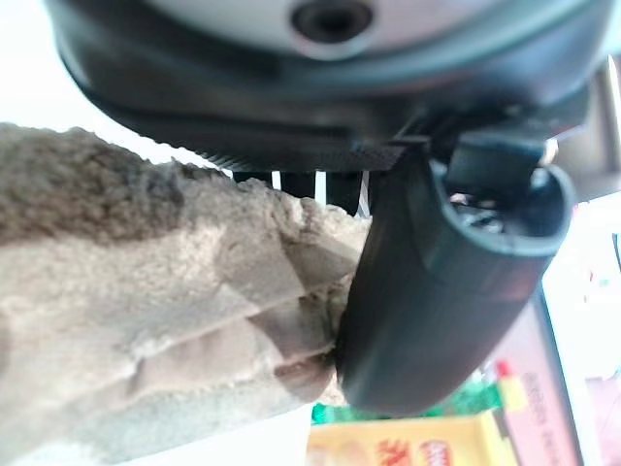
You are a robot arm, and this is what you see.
### Quick check: how far is the point at [163, 136] from the point at [498, 334], in centimeters?
8 centimetres

### In this photo, does the point at [394, 275] lie less than 4 centimetres from the point the shot was taken from? Write 1 for yes and 0 for no.
0

### is the camera less than 6 centimetres away from the point at [217, 309]
Write 1 for yes and 0 for no.
0

### Find the depth of the point at [163, 136]. Use centimeters.
6 centimetres

